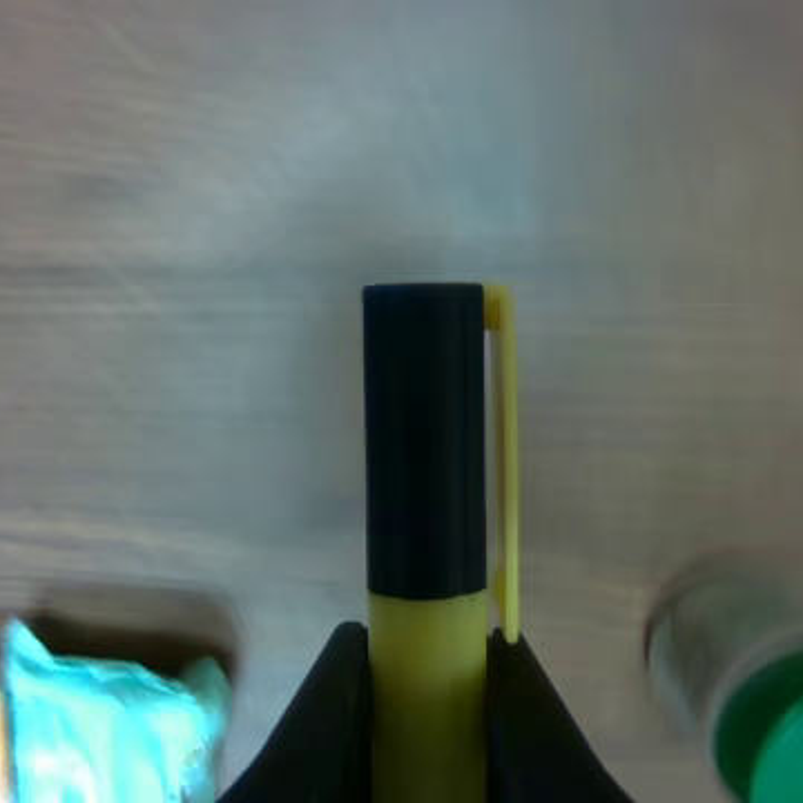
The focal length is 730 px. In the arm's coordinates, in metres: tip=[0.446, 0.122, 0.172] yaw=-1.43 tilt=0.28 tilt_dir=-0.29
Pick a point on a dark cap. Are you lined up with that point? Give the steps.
Dark cap: at (424, 320)
Spot straight below the gripper: (438, 663)
Gap right in the image: about -0.003 m
Gap up in the image: about 0.046 m
Image right, in the arm's axes = (cos(yaw), sin(yaw)) = (cos(-1.43), sin(-1.43)) = (0.140, -0.990)
Image up, in the arm's axes = (-sin(yaw), cos(yaw)) = (0.990, 0.140)
Move = gap right * image right + gap up * image up = -0.003 * (0.140, -0.990) + 0.046 * (0.990, 0.140) = (0.045, 0.009) m
Target = tip + move = (0.446, 0.122) + (0.045, 0.009) = (0.491, 0.131) m
Distance to move = sqrt(0.045^2 + 0.009^2) = 0.046 m
Lined up (within 0.02 m)? 0.046 >= 0.02, so no
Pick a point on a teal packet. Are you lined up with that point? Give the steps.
Teal packet: at (117, 728)
Spot straight below the gripper: (438, 663)
Gap right in the image: about -0.093 m
Gap up in the image: about -0.104 m
Image right, in the arm's axes = (cos(yaw), sin(yaw)) = (cos(-1.43), sin(-1.43)) = (0.140, -0.990)
Image up, in the arm's axes = (-sin(yaw), cos(yaw)) = (0.990, 0.140)
Move = gap right * image right + gap up * image up = -0.093 * (0.140, -0.990) + (-0.104) * (0.990, 0.140) = (-0.116, 0.078) m
Target = tip + move = (0.446, 0.122) + (-0.116, 0.078) = (0.330, 0.200) m
Distance to move = sqrt((-0.116)^2 + 0.078^2) = 0.140 m
Lined up (within 0.02 m)? 0.140 >= 0.02, so no
